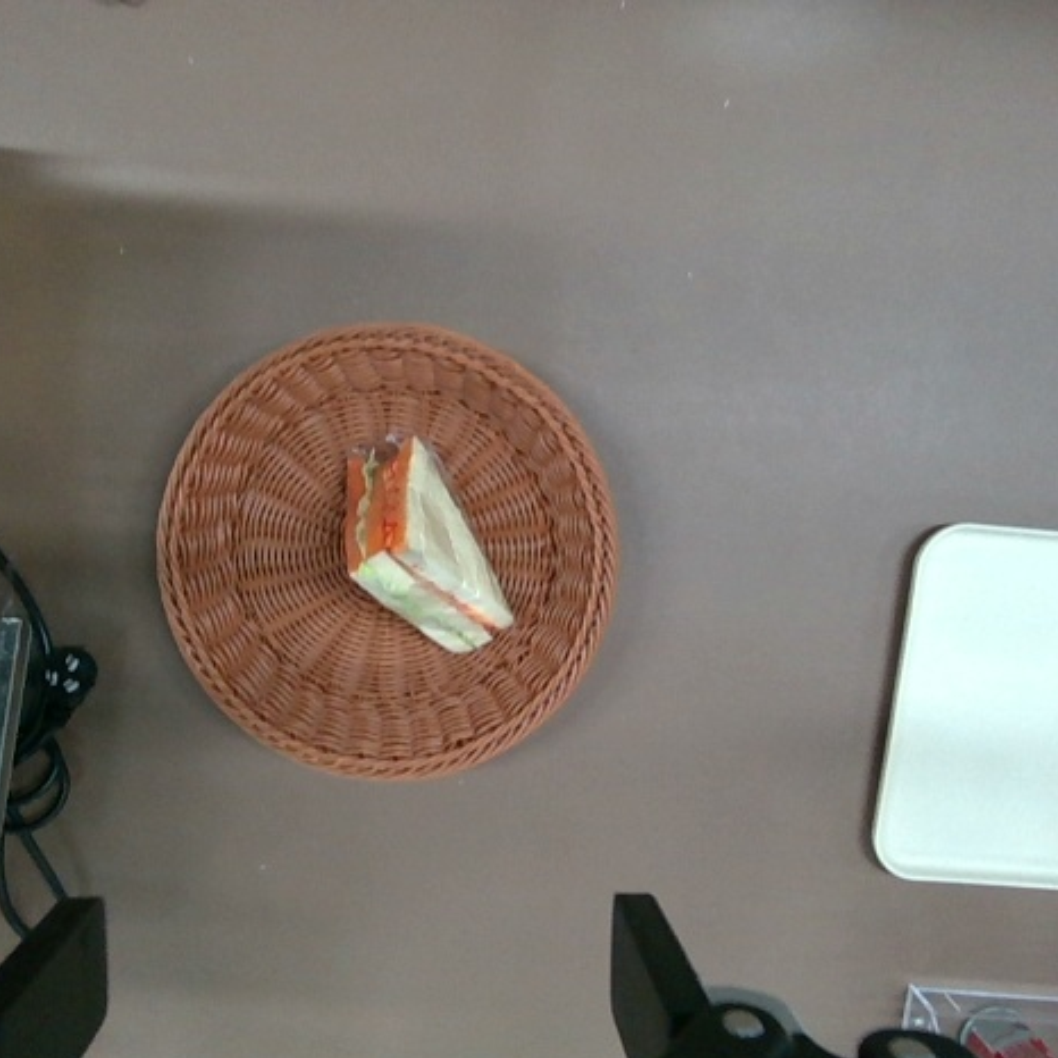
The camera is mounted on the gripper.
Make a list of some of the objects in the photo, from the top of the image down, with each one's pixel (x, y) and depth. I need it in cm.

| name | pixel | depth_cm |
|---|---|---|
| packaged sandwich | [409, 543] | 47.9 |
| brown wicker basket | [259, 605] | 60.0 |

